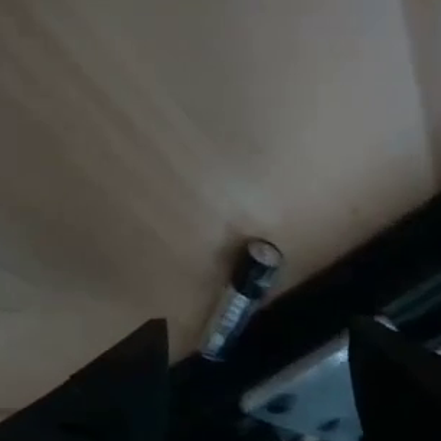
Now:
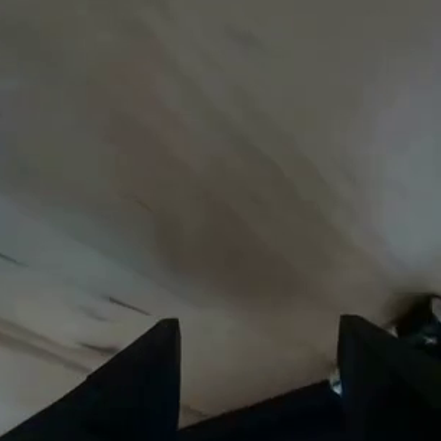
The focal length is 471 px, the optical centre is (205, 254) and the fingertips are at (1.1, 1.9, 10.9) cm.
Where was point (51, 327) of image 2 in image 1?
out of view
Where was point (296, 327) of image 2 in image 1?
[148, 296]
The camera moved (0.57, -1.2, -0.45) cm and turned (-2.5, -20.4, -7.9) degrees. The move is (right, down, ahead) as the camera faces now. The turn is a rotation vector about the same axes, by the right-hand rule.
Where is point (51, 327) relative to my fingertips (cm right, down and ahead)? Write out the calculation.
In image 1: out of view, so can't triangulate
Depth by eye ~ 12.2 cm
Right of the camera = (x - centre x) * depth / focal length = (51 - 205) * 12.2 / 471 = -4.0 cm
Down from the camera = (y - centre y) * depth / focal length = (327 - 254) * 12.2 / 471 = 1.9 cm
Offset = (right, down, depth) - fingertips = (-4.0, 1.9, 12.2) - (1.1, 1.9, 10.9) = (-5.1, 0.0, 1.3) cm
If I closed now, would that point be between the fingertips? no
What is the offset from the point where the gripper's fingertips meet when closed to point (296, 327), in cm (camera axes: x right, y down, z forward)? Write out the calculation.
In image 1: (148, 296)
Lens distortion: small
Without the rotation = (148, 296) rotated by (2.5, 20.4, 7.9) degrees = (314, 279)
Parallax in y = 279 - 327 = -48 px
Pixels from centre = 279 - 254 = 25 px
Depth = (focal length * move down - pixels from centre * move ahead) / parallax = (471 * (-1.2) - 25 * (-0.45)) / (-48) = (-565.2 - (-11.25)) / (-48) = -553.95 / (-48) = 11.5 cm
Right of the camera = (x - centre x) * depth / focal length = (296 - 205) * 11.5 / 471 = 2.2 cm
Down from the camera = (y - centre y) * depth / focal length = (327 - 254) * 11.5 / 471 = 1.8 cm
Offset = (right, down, depth) - fingertips = (2.2, 1.8, 11.5) - (1.1, 1.9, 10.9) = (1.1, -0.1, 0.6) cm
If I closed now, would that point be between the fingertips? maybe
